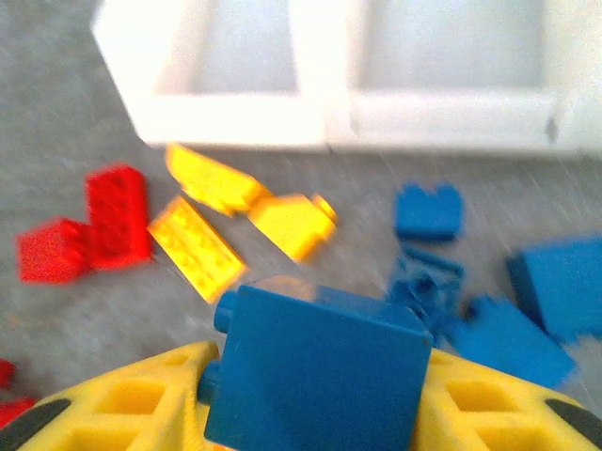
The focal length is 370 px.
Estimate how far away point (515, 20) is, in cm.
21.2
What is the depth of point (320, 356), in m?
0.07
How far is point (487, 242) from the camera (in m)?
0.19
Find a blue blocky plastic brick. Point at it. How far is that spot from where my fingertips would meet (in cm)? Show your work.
Where the fingertips would meet: at (306, 360), depth ≈ 9.3 cm
Blue blocky plastic brick: at (319, 370), depth ≈ 6.9 cm
Ahead = object depth - fingertip depth = 6.9 - 9.3 = -2.4 cm
Right of the fingertips ≈ 0.2 cm
Down from the fingertips ≈ -0.7 cm
Straight-line distance = √(ahead² + right² + down²) = √((-2.4)² + 0.2² + (-0.7)²) = 2.5 cm
